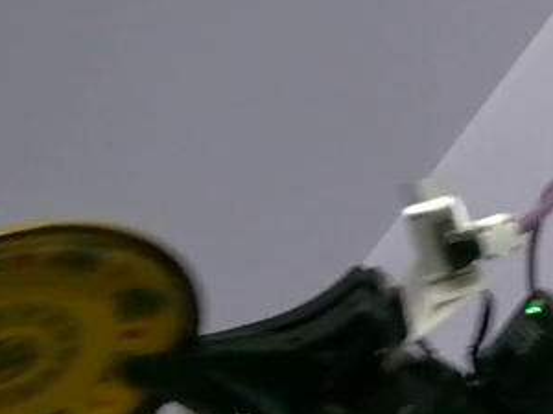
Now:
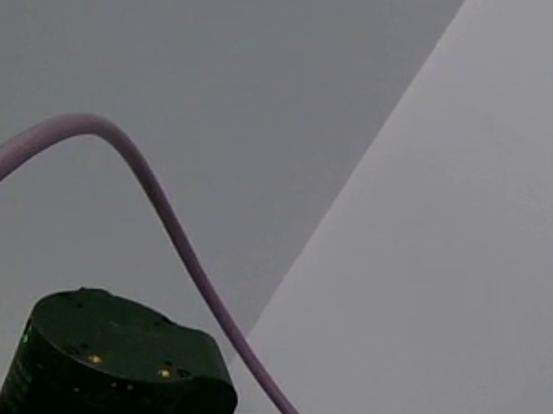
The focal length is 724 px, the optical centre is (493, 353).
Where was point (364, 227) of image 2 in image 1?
[404, 271]
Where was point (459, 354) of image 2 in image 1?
hidden
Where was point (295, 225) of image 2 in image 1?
[339, 266]
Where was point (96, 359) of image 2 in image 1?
moved
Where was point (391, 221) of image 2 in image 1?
hidden
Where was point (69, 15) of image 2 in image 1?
[147, 65]
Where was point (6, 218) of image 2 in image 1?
hidden
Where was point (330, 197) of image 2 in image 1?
[375, 241]
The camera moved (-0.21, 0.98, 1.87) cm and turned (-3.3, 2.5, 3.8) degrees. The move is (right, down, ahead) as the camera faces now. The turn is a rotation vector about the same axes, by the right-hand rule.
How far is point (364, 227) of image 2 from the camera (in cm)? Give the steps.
Match in image 1: (404, 271)
Lens distortion: small
Corrected for the turn = (404, 271) rotated by (3.3, -2.5, -3.8) degrees = (364, 235)
Parallax in y = 235 − 227 = 8 px, too small to triangulate
Depth by eye ≈ 113.1 cm
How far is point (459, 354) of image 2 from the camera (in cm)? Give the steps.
Match in image 1: hidden, so can't triangulate
Depth by eye ≈ 105.1 cm
